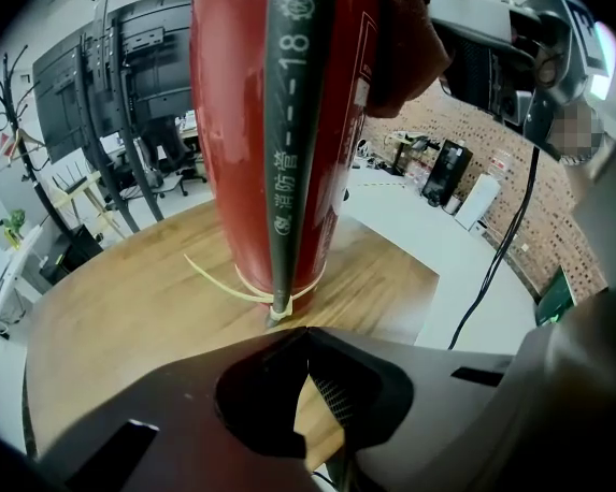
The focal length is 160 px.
What's the 3D distance point (382, 141) to point (178, 228)? Answer in meters. 4.32m
Judge whether point (206, 214) lies more than 0.9m away from the camera. No
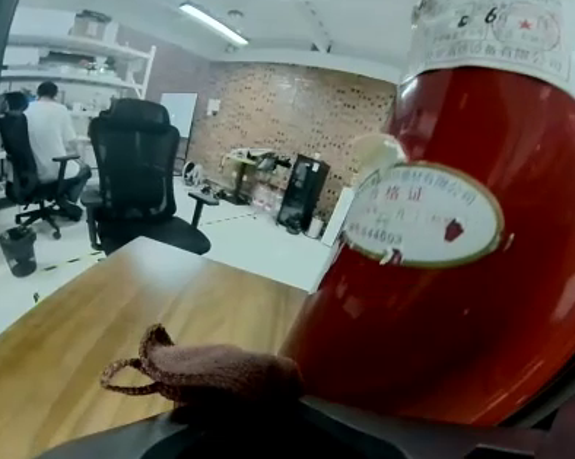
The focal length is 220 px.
What's the 3D distance point (305, 261) to point (286, 230)? Answer in meters. 0.87m
Judge whether point (162, 401) lies more than 0.06m away from the camera. Yes
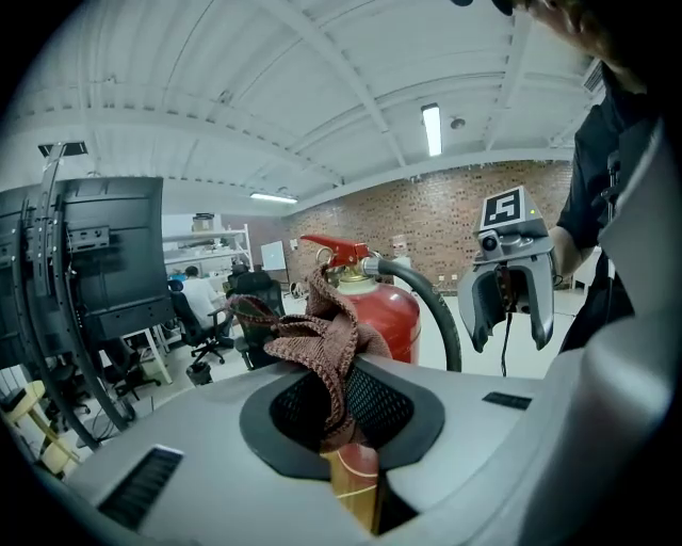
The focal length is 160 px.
What's the 3D distance point (277, 289) to point (396, 141)? Answer in meters. 2.78m
Judge whether point (277, 289) lies more than 0.9m away from the camera. Yes
